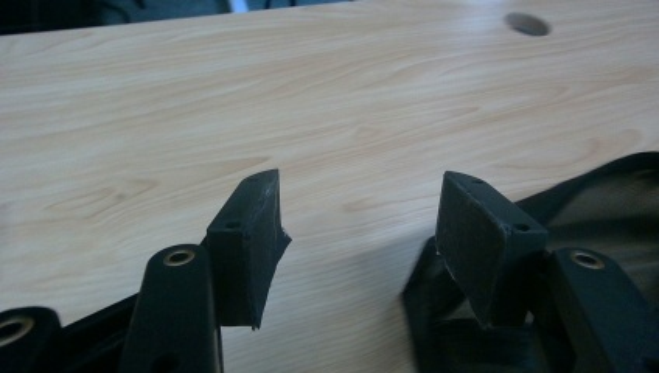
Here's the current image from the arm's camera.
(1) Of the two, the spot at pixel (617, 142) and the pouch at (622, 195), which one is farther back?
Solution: The spot at pixel (617, 142).
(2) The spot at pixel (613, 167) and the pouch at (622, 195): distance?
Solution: 2.9 centimeters.
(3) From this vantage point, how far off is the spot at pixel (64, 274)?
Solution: 17.6 centimeters.
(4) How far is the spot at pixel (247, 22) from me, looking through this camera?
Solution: 33.0 centimeters.
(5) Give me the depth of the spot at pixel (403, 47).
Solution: 32.4 centimeters.
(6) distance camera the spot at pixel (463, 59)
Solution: 31.9 centimeters.
